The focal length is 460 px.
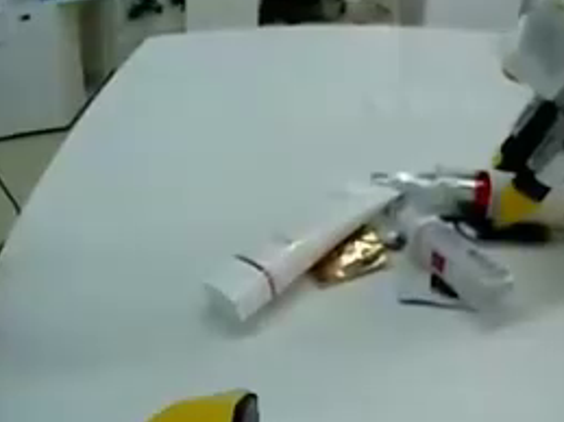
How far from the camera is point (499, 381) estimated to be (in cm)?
24.9

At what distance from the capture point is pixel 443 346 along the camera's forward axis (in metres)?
0.28

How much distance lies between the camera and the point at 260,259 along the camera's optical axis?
324mm

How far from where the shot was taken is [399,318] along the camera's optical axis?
1.003 feet

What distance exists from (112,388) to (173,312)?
3.00 inches

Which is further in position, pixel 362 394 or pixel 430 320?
pixel 430 320

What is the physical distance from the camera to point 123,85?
762mm

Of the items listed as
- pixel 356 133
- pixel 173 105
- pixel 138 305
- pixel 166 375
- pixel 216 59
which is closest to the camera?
pixel 166 375

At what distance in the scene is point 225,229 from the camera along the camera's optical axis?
1.339ft

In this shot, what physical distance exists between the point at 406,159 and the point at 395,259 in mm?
175

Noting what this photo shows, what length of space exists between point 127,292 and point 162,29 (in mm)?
3863

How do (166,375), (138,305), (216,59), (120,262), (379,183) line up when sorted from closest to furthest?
1. (166,375)
2. (138,305)
3. (120,262)
4. (379,183)
5. (216,59)

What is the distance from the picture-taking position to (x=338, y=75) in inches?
29.92

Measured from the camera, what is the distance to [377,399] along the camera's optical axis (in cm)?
25.4

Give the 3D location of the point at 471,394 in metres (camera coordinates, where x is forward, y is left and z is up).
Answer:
(0.245, -0.106, -0.113)

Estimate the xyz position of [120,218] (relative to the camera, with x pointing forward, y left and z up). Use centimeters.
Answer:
(43.0, 16.0, -0.8)

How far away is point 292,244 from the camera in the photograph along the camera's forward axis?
33.6cm

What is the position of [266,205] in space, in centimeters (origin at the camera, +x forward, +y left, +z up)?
(43.3, 1.5, 0.5)

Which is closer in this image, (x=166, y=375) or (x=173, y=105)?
(x=166, y=375)

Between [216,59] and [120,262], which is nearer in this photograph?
[120,262]

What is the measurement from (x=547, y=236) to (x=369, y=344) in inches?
8.16

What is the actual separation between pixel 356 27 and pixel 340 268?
0.91 m

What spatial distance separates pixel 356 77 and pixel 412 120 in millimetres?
200
